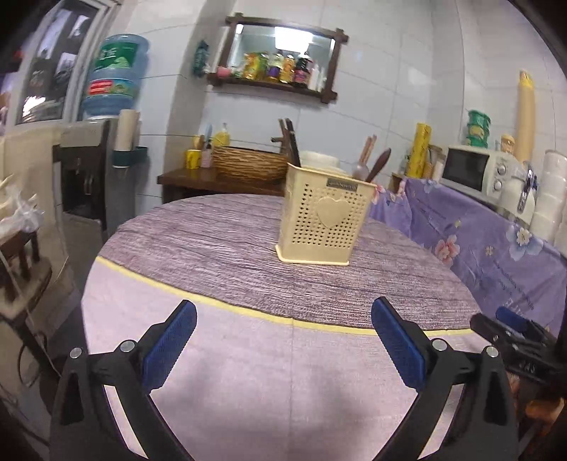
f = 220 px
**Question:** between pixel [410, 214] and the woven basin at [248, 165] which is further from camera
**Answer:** pixel [410, 214]

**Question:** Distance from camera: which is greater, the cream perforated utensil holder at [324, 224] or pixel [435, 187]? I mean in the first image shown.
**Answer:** pixel [435, 187]

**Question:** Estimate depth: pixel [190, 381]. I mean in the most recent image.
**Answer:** 5.6 in

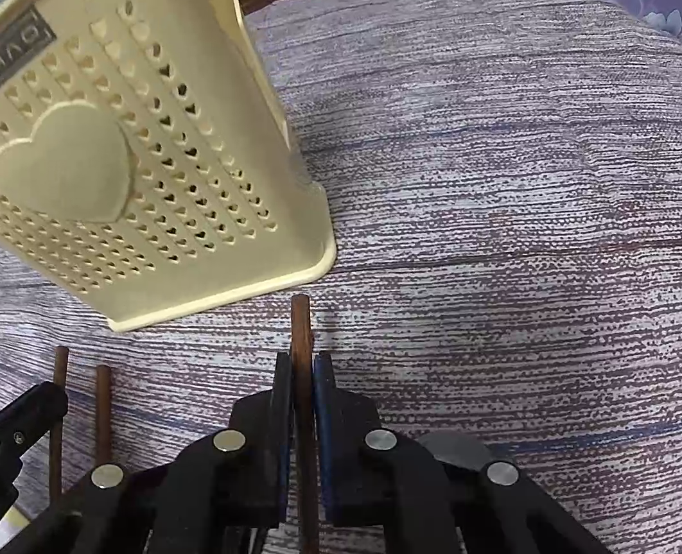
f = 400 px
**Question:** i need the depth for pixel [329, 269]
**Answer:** 6.9 in

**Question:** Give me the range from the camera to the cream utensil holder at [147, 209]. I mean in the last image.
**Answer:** 5.0 in

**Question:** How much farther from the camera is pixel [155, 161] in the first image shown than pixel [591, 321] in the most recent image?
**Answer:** 28.3 in

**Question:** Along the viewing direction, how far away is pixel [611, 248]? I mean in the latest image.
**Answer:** 5.5 in

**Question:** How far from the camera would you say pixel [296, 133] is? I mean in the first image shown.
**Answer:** 47.3 in

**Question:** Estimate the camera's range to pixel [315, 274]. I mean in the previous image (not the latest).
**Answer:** 13.4 in

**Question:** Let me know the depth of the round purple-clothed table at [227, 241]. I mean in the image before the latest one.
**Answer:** 15.3 in

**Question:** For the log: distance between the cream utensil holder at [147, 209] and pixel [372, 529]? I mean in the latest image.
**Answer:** 5.4 in

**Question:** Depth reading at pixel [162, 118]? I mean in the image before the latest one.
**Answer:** 30.3 in

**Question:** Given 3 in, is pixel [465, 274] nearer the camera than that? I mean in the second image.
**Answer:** no

